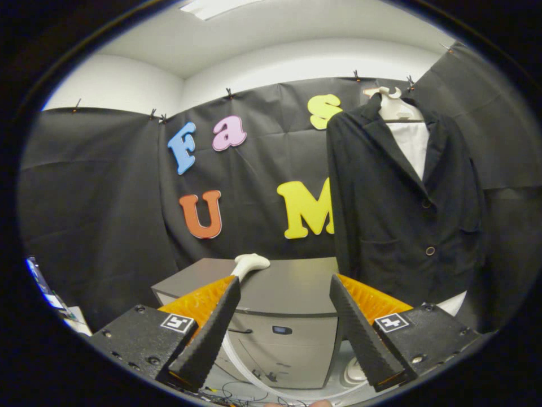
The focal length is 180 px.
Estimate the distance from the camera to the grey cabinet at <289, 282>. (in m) ~0.448 meters
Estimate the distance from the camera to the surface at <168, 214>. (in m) ~1.017 meters
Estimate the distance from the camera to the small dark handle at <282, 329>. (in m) ~0.311 meters
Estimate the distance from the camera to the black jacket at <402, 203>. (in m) ~0.345 meters
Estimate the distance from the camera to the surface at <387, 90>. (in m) ~0.352 meters
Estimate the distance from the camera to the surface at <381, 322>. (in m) ~0.058 meters
